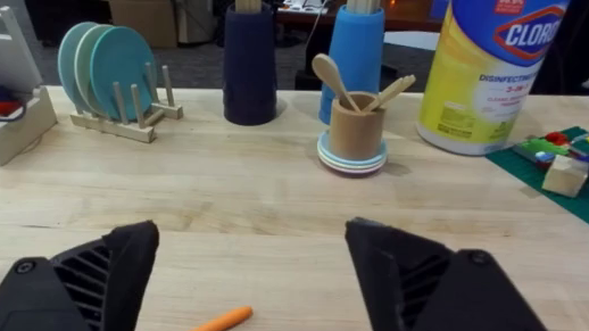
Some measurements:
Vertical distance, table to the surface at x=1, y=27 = 13 centimeters
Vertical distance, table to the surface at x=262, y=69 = 7 centimeters
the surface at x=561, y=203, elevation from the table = 0 centimeters
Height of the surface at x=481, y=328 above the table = 21 centimeters
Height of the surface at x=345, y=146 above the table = 3 centimeters
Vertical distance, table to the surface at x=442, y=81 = 8 centimeters
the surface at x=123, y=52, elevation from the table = 9 centimeters
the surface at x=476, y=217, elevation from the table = 0 centimeters
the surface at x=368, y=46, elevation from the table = 10 centimeters
